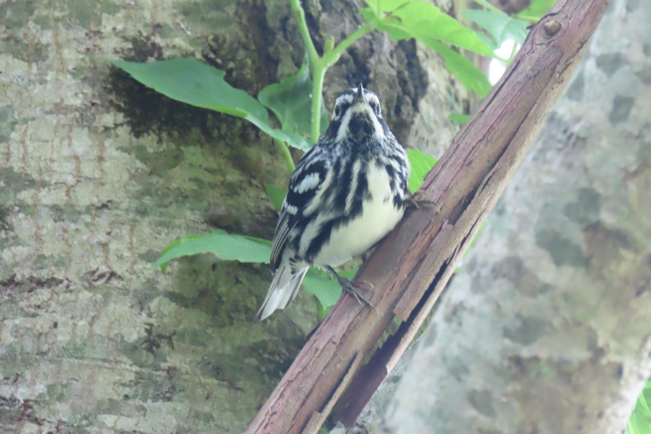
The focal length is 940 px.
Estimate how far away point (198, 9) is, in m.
0.384
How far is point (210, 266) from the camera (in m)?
0.364
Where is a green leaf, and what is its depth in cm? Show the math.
Pixel: (204, 91)
Edges: (107, 61), (308, 144)
Apparent size = sqrt((308 - 107)**2 + (144 - 61)**2) = 217 px
True size ~ 8.3 cm
Distance from the camera = focal length * true size / apparent size = 940 * 8.3 / 217 = 36.0 cm
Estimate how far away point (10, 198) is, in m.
0.355
